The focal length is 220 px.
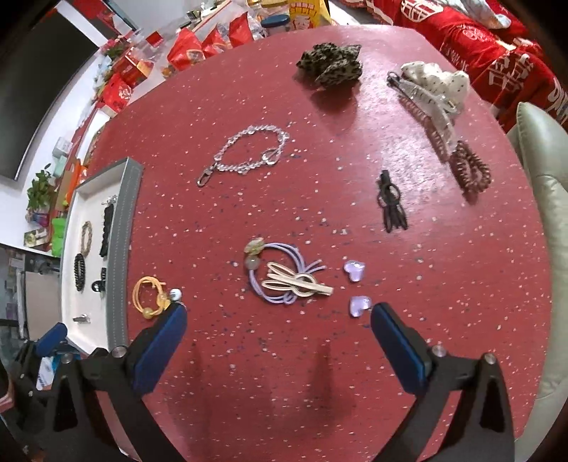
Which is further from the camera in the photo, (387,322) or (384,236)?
(384,236)

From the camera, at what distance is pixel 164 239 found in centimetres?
22.9

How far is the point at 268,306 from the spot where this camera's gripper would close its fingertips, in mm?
58

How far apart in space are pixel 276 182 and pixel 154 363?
0.592 feet

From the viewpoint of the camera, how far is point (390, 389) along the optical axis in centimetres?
14.1

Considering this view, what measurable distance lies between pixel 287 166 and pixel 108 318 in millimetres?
273

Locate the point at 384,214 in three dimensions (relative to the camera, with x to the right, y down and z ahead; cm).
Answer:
(9.2, -2.5, 17.4)

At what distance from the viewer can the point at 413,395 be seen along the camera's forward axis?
13.2cm

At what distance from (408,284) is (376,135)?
0.149m

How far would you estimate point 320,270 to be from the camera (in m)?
0.179

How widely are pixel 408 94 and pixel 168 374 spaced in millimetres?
435

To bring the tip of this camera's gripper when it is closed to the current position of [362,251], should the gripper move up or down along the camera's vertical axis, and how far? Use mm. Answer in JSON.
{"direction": "up", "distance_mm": 29}

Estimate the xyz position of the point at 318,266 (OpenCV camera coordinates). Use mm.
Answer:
(34, 20, 180)

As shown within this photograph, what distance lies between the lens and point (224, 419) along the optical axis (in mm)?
169

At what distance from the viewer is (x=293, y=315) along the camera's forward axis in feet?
0.580

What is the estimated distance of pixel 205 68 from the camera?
297 millimetres

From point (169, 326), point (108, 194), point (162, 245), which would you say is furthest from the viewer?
point (108, 194)

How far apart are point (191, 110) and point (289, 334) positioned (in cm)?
32.7

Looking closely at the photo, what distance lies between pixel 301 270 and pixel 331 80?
0.680ft

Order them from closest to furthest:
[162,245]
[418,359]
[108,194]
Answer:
1. [418,359]
2. [162,245]
3. [108,194]

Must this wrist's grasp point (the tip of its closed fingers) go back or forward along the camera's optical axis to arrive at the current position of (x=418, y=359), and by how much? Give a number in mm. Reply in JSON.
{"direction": "back", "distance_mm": 68}

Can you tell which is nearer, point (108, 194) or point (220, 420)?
point (220, 420)

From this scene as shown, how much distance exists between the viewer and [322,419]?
149 mm

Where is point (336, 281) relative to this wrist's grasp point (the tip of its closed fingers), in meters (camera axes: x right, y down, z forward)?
(0.046, -0.004, 0.045)

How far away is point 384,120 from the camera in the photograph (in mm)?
191

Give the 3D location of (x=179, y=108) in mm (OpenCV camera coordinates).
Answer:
(-162, -218, 282)

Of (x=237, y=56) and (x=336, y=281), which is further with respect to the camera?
(x=237, y=56)
